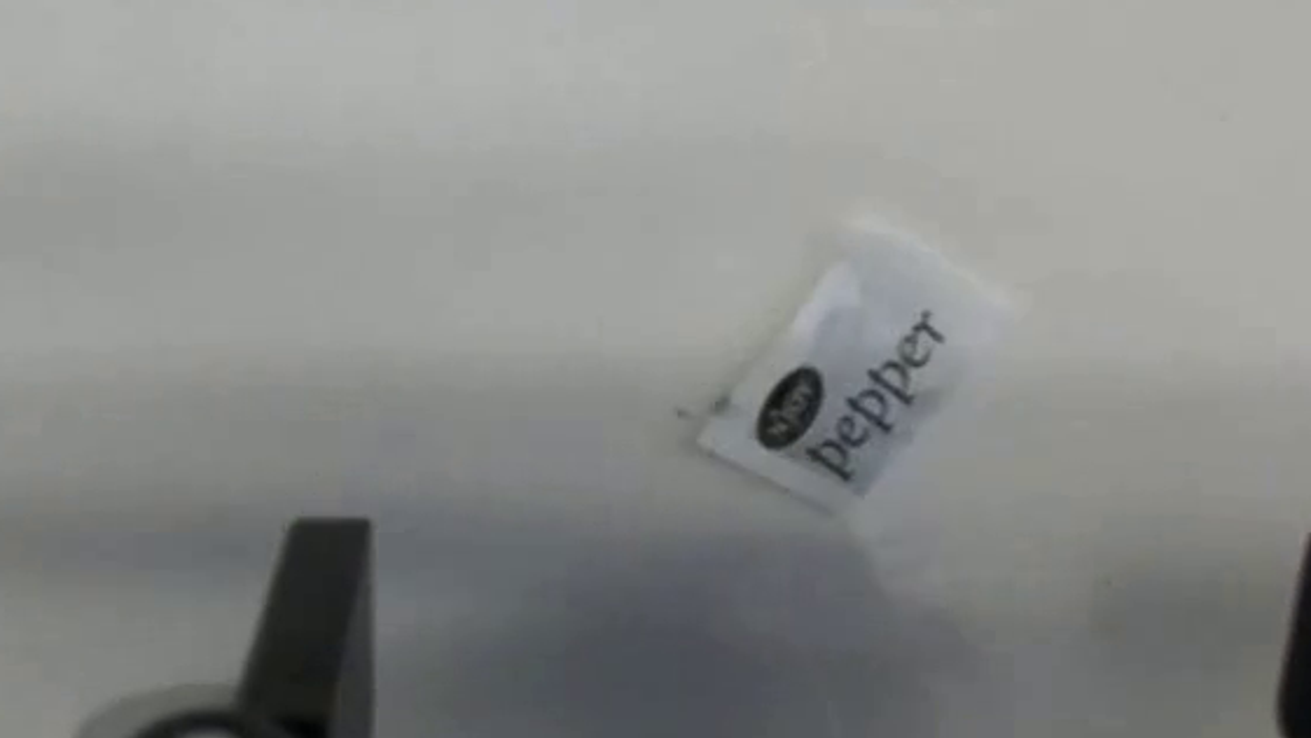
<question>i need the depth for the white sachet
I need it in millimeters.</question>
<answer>225 mm.</answer>
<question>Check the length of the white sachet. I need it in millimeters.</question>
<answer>39 mm.</answer>
